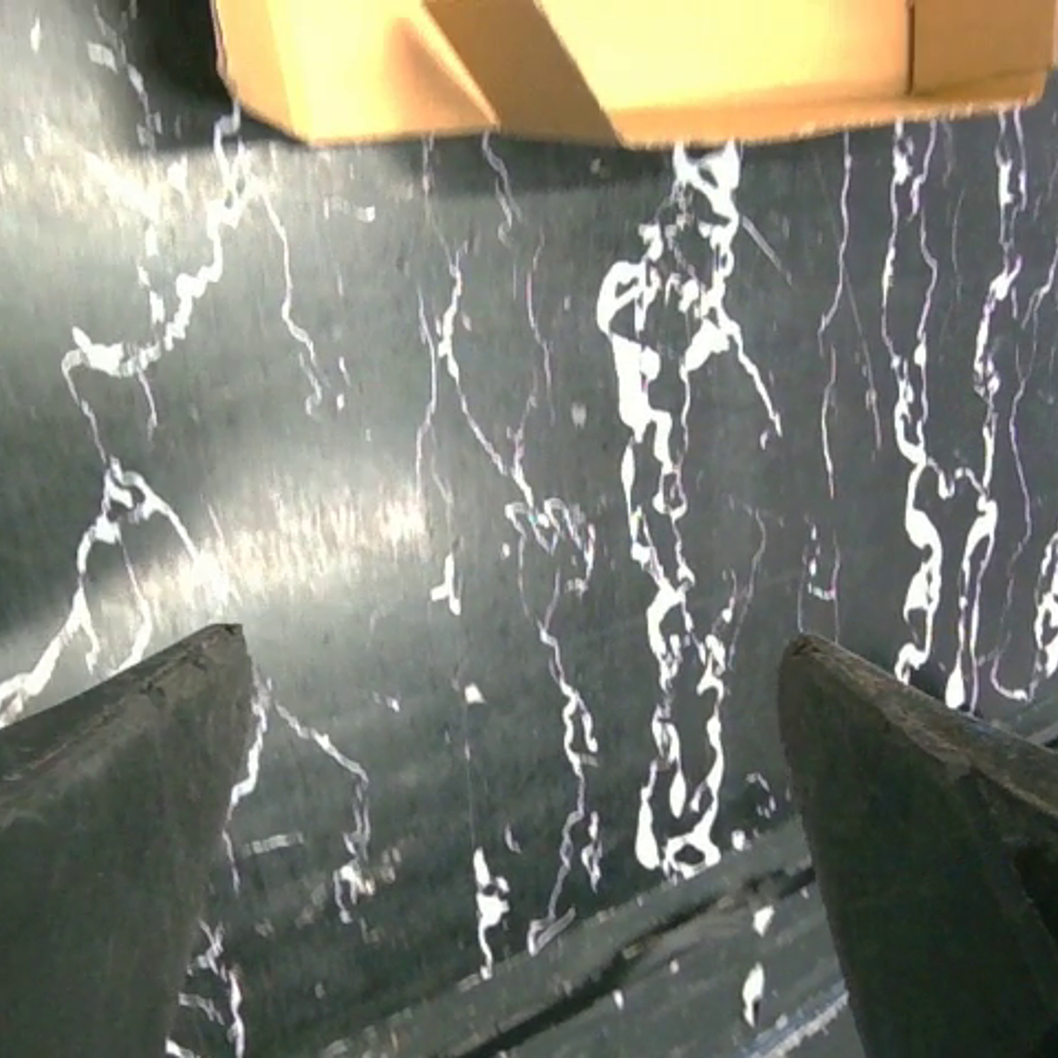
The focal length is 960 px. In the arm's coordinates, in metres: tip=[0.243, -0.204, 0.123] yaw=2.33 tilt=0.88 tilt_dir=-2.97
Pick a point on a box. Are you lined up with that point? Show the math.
Box: at (578, 89)
Where the gripper would land if it went straight down: (273, 543)
Gap right in the image ≈ 0.055 m
Gap up in the image ≈ 0.103 m
Image right, in the arm's axes = (cos(yaw), sin(yaw)) = (cos(2.33), sin(2.33)) = (-0.688, 0.725)
Image up, in the arm's axes = (-sin(yaw), cos(yaw)) = (-0.725, -0.688)
Move = gap right × image right + gap up × image up = 0.055 × (-0.688, 0.725) + 0.103 × (-0.725, -0.688) = (-0.113, -0.031) m
New position = tip + move = (0.243, -0.204) + (-0.113, -0.031) = (0.130, -0.235) m
Length of the move = √((-0.113)² + (-0.031)²) = 0.117 m
Lined up (within 0.02 m)? 0.117 ≥ 0.02, so no
